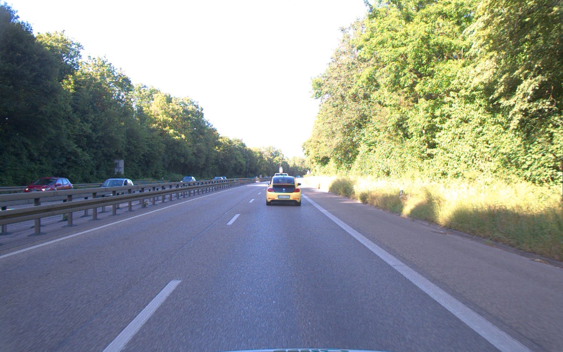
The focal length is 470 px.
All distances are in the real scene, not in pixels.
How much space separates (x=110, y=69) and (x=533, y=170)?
58547mm

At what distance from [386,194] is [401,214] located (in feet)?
14.4

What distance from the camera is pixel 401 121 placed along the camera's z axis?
3107 cm

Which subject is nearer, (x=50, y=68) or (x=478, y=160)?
(x=478, y=160)

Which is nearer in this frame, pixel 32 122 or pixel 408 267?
pixel 408 267

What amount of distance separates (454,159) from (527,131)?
5.11 m

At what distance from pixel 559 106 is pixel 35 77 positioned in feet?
113

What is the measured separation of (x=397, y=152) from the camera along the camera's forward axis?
33024 mm

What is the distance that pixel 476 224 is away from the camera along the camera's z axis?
40.9ft

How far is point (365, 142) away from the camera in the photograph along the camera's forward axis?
42827mm

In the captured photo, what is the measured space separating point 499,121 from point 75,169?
4620cm

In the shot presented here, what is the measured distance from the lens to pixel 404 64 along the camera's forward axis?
86.2ft

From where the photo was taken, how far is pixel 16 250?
9499mm

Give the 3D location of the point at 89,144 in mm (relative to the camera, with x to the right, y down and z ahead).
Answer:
(-23758, -3298, 57352)

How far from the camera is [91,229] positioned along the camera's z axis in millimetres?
13082

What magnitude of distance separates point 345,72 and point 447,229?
3996 cm

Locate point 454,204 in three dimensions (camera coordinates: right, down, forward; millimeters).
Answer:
(5212, 910, 14622)

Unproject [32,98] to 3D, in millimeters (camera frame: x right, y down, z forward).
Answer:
(-20450, -5722, 38130)

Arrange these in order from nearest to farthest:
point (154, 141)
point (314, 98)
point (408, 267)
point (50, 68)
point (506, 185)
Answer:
point (408, 267)
point (506, 185)
point (50, 68)
point (314, 98)
point (154, 141)

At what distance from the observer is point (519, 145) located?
16.5 metres

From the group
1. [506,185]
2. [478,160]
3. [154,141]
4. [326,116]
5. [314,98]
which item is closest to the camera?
[506,185]

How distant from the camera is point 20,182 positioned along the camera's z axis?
42.1m

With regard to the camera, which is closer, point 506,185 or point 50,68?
point 506,185
